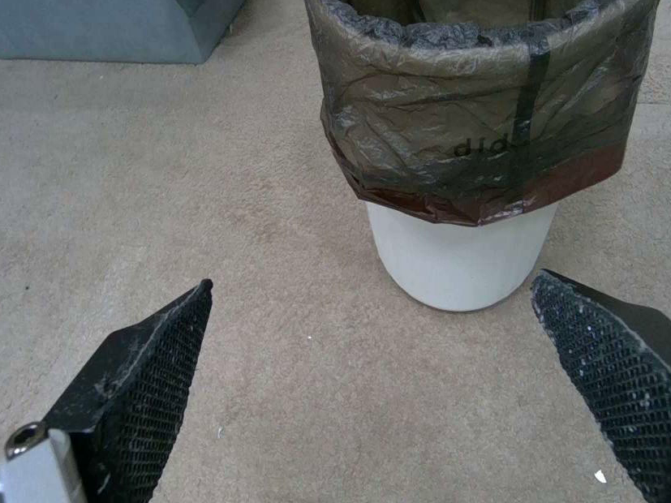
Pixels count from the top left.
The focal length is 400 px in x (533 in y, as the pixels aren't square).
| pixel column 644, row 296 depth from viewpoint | 38.1 cm |
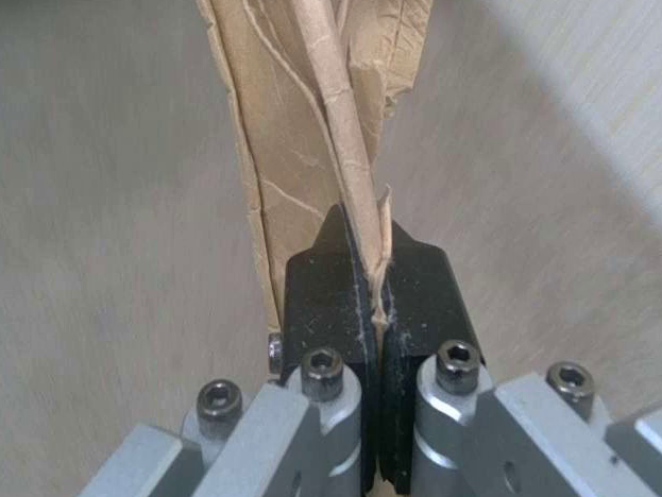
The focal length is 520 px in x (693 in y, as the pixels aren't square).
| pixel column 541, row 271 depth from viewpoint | 60.5 cm |
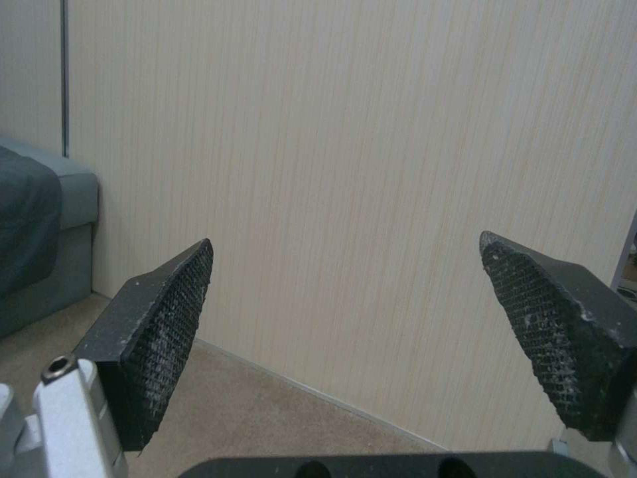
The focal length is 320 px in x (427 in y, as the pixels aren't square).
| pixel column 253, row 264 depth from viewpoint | 77.8 cm |
